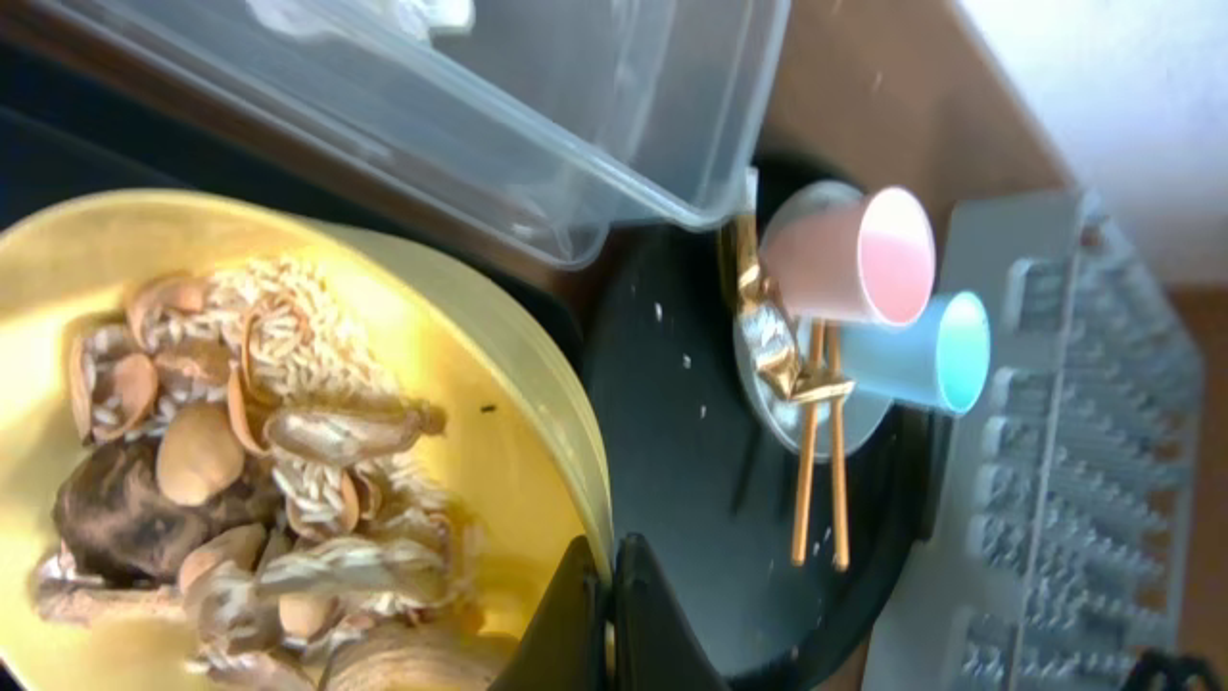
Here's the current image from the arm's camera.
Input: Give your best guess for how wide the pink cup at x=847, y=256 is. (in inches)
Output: 2.5 in
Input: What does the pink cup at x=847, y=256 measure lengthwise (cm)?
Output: 10.1 cm
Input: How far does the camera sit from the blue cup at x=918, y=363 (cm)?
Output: 39.0 cm
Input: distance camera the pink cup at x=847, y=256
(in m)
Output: 0.335 m
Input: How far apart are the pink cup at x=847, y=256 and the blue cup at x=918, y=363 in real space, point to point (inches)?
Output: 4.1 in
